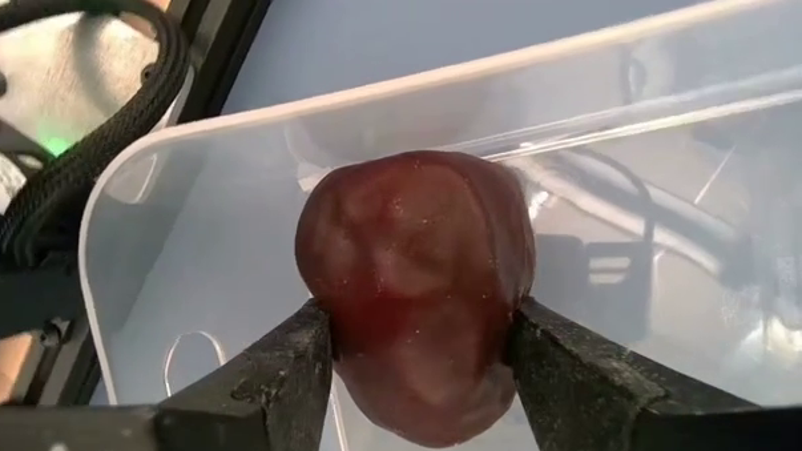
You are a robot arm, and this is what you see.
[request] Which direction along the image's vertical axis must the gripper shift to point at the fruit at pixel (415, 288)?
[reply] up
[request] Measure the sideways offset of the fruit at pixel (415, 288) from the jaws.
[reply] left 3 millimetres
